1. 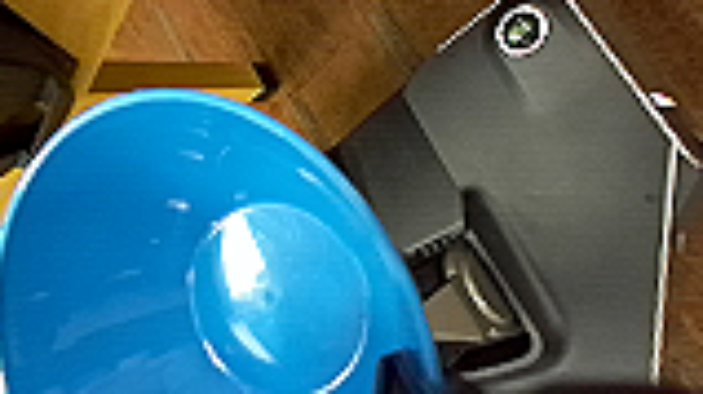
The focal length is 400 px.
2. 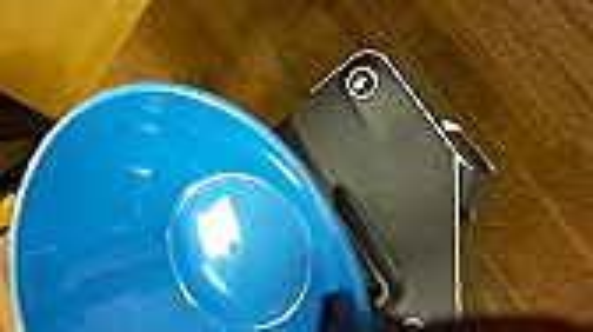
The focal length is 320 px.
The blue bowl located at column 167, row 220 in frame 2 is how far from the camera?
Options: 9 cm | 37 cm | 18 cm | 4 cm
18 cm

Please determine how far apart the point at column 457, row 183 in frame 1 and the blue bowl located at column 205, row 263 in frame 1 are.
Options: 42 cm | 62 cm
42 cm

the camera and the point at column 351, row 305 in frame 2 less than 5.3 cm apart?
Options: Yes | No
No

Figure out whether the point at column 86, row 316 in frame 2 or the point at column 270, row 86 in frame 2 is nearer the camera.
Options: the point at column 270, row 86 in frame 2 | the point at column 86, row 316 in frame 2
the point at column 86, row 316 in frame 2

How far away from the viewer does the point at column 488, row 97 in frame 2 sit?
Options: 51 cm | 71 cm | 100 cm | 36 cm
71 cm

